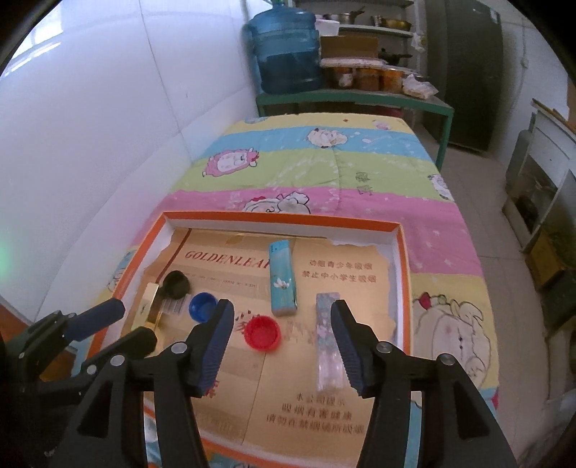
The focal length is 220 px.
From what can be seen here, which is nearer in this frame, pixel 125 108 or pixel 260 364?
pixel 260 364

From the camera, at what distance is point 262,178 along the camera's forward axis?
343 mm

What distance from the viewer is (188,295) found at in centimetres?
21.5

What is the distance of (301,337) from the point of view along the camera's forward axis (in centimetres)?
17.7

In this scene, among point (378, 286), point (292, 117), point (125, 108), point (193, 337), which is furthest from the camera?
point (292, 117)

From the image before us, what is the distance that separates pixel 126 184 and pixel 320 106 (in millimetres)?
897

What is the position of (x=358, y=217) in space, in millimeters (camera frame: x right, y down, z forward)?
(91, -36, 260)

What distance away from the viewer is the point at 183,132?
1.324 feet

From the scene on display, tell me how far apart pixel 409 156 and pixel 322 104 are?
2.328 ft

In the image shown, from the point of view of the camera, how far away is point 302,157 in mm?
372

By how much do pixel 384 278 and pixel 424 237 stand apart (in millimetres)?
86

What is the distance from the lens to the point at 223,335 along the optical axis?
0.099 meters

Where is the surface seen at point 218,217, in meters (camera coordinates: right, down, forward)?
(-0.078, -0.034, 0.259)

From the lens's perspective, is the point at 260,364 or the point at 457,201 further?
the point at 457,201

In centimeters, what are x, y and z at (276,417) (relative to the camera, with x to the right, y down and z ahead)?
(-0.6, 13.4, 13.7)

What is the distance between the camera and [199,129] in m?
0.454

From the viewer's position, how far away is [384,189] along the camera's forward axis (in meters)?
0.289

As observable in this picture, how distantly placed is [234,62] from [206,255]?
2.265 ft

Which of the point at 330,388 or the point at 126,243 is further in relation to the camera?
the point at 126,243

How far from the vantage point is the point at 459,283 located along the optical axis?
0.181 metres

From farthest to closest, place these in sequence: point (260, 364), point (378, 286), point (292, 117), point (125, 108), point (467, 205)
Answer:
point (467, 205)
point (292, 117)
point (125, 108)
point (378, 286)
point (260, 364)

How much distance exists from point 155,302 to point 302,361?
15.8 centimetres

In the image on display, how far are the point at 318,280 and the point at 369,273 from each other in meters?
0.051
